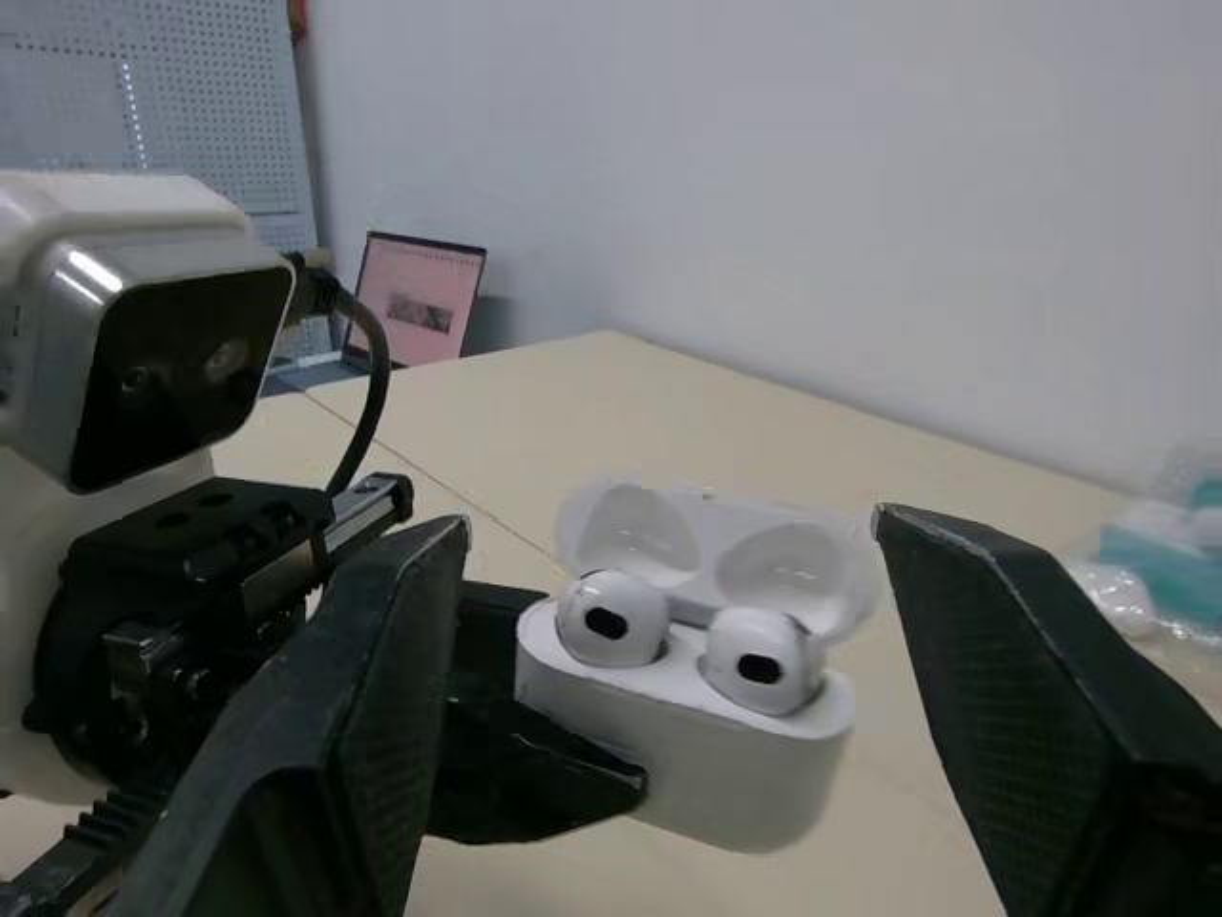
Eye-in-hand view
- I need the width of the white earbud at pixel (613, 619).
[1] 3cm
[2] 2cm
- [2] 2cm
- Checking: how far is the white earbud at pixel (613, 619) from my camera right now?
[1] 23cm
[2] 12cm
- [2] 12cm
